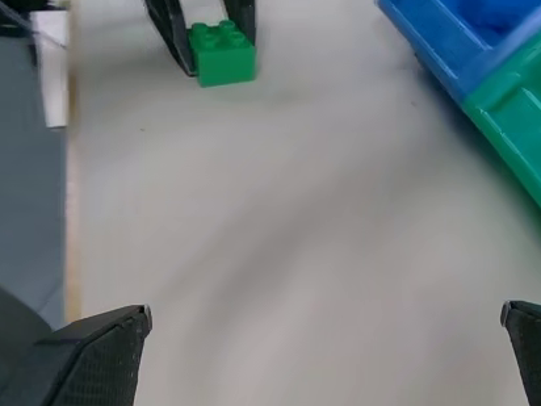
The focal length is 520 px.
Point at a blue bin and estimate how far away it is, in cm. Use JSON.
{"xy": [431, 3], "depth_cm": 29.4}
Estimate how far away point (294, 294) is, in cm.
20.6
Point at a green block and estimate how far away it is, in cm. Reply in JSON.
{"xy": [226, 55], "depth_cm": 28.7}
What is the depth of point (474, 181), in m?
0.250
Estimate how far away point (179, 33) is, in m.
0.285
